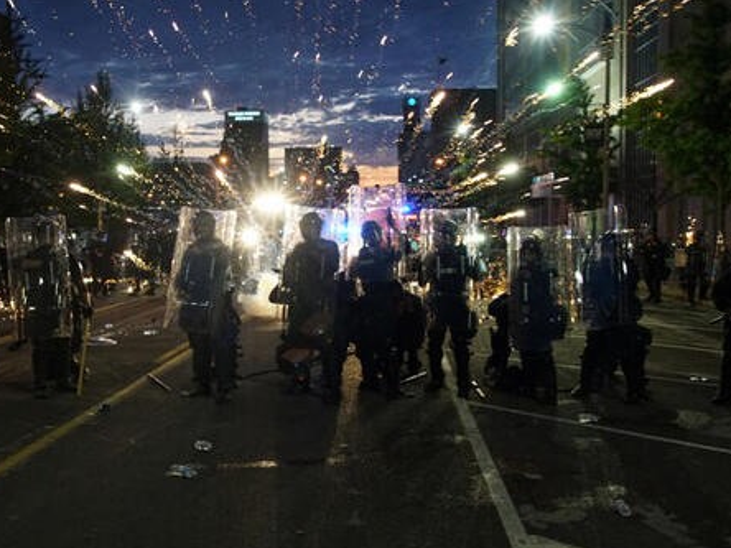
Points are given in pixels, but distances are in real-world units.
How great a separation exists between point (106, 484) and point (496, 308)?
550 cm

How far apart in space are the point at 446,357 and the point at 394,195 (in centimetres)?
519

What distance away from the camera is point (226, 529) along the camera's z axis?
509 cm

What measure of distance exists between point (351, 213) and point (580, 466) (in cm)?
908

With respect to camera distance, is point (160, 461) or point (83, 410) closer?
point (160, 461)

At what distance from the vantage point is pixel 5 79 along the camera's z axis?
988 inches

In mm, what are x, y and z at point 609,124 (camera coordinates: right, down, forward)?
(7643, -4709, 28612)

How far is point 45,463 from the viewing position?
6.49m

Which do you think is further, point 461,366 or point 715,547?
point 461,366

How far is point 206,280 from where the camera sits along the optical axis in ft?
31.2

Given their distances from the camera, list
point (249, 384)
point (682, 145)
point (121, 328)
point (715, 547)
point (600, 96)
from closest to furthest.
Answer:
point (715, 547), point (249, 384), point (121, 328), point (682, 145), point (600, 96)

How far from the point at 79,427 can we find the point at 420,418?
124 inches

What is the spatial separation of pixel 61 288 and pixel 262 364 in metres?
3.20

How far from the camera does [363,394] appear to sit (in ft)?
32.1

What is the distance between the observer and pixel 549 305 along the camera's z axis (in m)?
9.46

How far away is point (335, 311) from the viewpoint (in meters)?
9.56

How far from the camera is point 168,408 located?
868 centimetres

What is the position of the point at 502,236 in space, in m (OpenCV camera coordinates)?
(4.89, -1.35, 32.26)

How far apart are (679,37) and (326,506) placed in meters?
34.5

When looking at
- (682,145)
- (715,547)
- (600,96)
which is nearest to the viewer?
(715,547)

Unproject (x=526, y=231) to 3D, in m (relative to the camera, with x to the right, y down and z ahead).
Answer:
(1.91, -0.51, 10.81)

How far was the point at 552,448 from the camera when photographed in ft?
24.0
